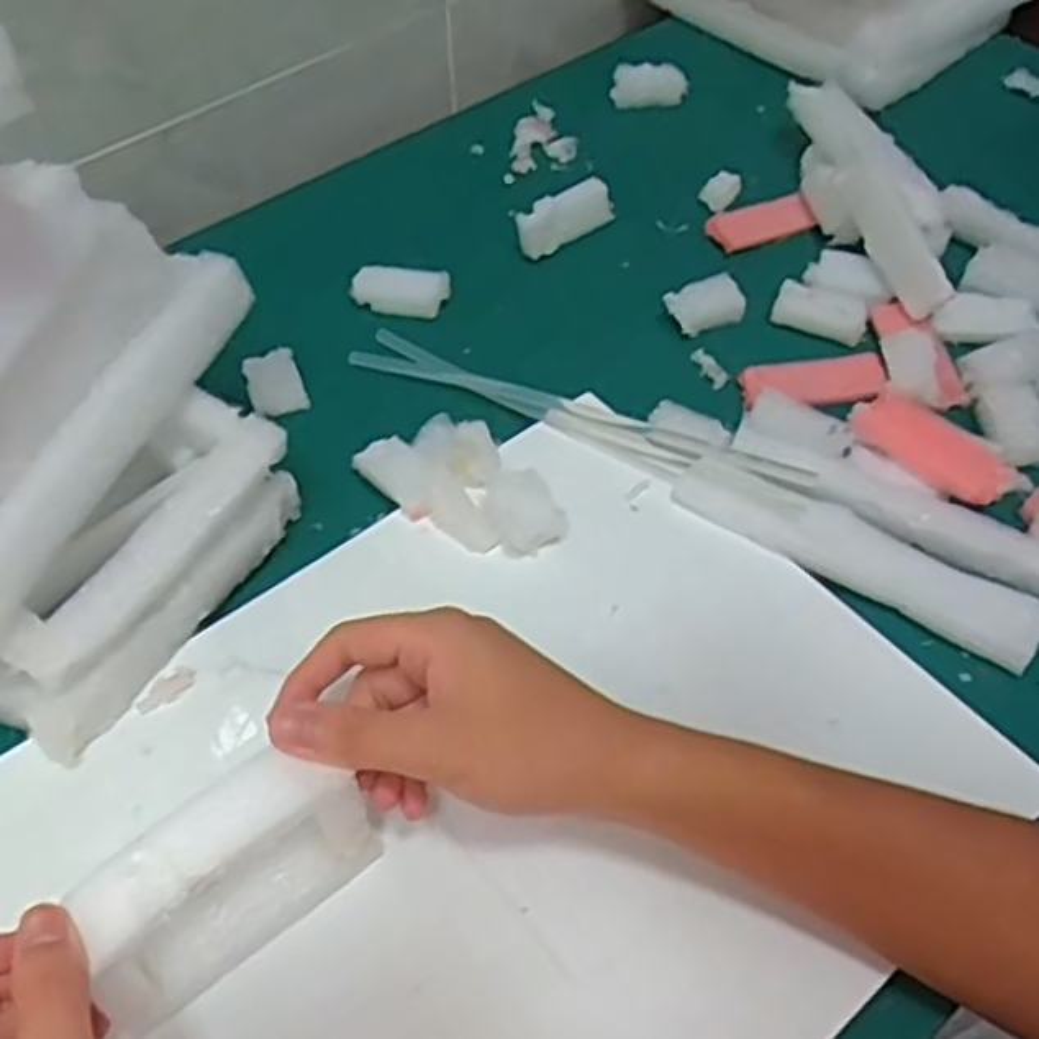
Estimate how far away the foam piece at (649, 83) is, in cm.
75.4
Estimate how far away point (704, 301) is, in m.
0.597
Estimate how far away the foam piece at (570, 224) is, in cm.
65.4
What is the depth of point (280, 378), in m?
0.576
